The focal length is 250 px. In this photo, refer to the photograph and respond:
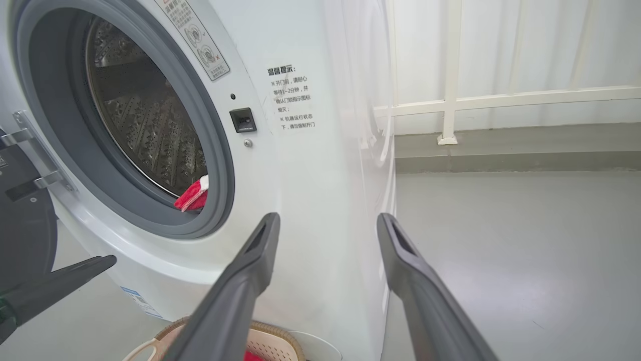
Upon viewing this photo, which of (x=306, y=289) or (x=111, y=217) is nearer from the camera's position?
(x=306, y=289)

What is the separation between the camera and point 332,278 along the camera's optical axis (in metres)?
0.285

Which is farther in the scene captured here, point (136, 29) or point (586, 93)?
point (586, 93)

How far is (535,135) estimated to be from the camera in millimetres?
938

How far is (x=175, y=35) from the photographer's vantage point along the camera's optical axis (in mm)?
201

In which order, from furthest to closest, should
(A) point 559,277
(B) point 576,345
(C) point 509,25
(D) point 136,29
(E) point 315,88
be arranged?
(C) point 509,25 > (A) point 559,277 > (B) point 576,345 > (D) point 136,29 > (E) point 315,88

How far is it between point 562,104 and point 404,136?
23.72 inches

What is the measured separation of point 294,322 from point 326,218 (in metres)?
0.223

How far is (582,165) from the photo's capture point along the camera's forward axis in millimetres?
805

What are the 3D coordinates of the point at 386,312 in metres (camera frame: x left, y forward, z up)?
(-0.126, 0.475, -0.216)

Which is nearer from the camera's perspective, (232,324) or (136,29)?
(232,324)

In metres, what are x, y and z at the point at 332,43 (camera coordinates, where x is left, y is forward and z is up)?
(-0.007, 0.163, 0.105)

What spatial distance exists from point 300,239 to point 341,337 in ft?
0.629

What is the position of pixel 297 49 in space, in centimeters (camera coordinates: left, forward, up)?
(1.6, 16.1, 10.0)

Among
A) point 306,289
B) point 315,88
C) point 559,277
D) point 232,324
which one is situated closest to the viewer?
point 232,324

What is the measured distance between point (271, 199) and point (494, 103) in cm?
100.8

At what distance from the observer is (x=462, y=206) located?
2.565 feet

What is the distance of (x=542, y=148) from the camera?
850 millimetres

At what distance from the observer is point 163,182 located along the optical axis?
47.2 cm

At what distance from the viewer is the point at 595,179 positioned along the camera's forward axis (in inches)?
29.99

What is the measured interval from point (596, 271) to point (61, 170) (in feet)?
3.450

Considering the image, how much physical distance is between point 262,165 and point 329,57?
122mm

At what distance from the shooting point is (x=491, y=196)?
797 millimetres
